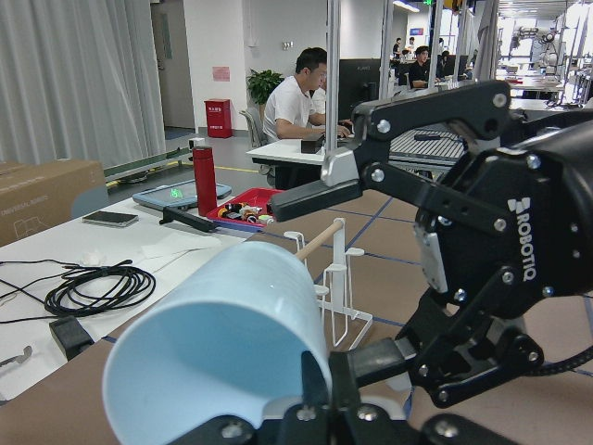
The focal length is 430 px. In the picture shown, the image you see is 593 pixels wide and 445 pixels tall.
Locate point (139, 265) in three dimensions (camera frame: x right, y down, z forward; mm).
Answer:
(-403, 104, 1087)

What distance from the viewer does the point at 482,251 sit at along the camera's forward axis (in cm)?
18.9

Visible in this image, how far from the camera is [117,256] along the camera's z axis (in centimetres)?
113.7

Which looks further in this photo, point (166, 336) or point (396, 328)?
point (396, 328)

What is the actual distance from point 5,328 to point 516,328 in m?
0.946

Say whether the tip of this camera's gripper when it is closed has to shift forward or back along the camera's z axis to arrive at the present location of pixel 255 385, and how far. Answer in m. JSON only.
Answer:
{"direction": "forward", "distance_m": 0.024}

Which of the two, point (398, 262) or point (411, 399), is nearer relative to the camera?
point (411, 399)

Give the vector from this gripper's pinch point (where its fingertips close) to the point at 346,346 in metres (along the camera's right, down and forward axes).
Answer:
(0.062, 0.133, 0.512)

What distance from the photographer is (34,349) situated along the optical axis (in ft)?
2.578

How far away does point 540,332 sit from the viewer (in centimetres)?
70.5

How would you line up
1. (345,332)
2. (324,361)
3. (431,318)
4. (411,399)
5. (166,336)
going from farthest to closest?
(345,332) → (411,399) → (431,318) → (166,336) → (324,361)

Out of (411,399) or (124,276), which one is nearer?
(411,399)

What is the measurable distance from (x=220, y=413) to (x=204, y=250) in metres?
1.018

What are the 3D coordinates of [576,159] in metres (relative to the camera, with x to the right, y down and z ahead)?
(0.113, -0.026, 0.175)

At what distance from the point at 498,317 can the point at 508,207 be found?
5.7 cm

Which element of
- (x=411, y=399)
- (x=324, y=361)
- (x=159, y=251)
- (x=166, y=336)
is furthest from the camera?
(x=159, y=251)

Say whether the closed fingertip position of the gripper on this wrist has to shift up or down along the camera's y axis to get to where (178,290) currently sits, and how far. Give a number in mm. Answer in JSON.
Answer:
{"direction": "up", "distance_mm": 34}

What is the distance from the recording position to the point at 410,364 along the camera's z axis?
8.07 inches

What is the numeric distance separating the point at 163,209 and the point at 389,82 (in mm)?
1135

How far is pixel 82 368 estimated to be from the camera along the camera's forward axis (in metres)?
0.624

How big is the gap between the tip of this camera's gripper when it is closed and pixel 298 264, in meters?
0.055

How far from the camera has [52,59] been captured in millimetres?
3518

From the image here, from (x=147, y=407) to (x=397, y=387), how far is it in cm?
11.5

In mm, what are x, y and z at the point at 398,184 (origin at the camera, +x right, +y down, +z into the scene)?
(40, -16, 174)

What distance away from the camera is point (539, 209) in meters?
0.183

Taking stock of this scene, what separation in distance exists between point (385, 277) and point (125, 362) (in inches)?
30.20

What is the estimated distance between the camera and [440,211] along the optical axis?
178mm
